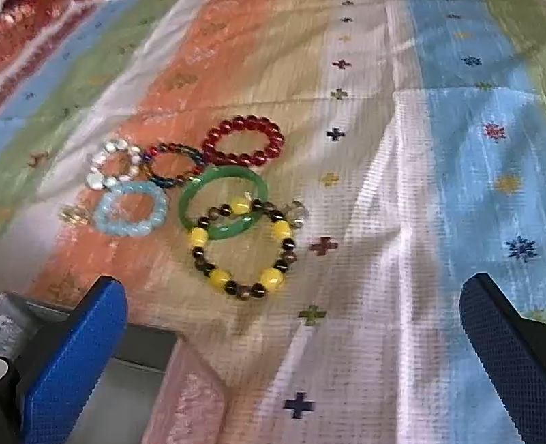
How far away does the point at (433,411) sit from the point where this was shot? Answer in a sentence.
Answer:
In camera coordinates, the point at (433,411) has a depth of 19.8 cm.
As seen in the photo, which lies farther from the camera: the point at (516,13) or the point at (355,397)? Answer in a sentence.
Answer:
Seen from the camera, of the point at (516,13) and the point at (355,397) the further one is the point at (516,13).
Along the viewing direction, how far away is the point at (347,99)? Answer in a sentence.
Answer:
The estimated depth of the point at (347,99) from the camera is 38.1 cm.
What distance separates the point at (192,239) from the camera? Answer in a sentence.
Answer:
From the look of it, the point at (192,239) is 30.2 cm from the camera.
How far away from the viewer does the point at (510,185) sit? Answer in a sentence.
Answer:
The point at (510,185) appears at a camera distance of 28.3 cm.
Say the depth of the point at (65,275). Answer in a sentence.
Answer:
From where the picture was taken, the point at (65,275) is about 31.3 cm away.
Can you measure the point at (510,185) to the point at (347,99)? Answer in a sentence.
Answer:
The straight-line distance between the point at (510,185) and the point at (347,99) is 17.3 cm.
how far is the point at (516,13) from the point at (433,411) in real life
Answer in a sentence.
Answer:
The straight-line distance between the point at (433,411) and the point at (516,13) is 51.6 cm.
